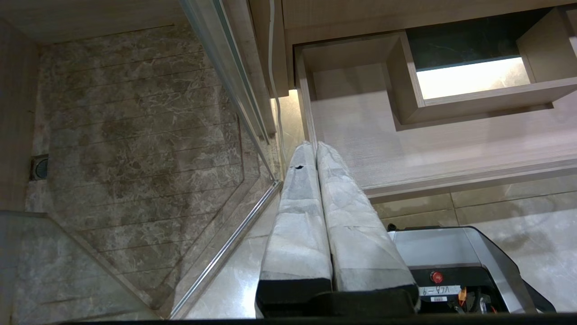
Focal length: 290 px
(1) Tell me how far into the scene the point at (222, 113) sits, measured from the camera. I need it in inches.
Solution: 40.5
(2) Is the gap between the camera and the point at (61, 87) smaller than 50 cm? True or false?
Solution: False.
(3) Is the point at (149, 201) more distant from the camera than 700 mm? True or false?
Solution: True.
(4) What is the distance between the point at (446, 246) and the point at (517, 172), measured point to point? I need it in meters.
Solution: 0.243
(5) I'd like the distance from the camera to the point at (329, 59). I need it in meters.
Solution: 0.739
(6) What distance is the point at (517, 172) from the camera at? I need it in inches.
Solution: 20.9
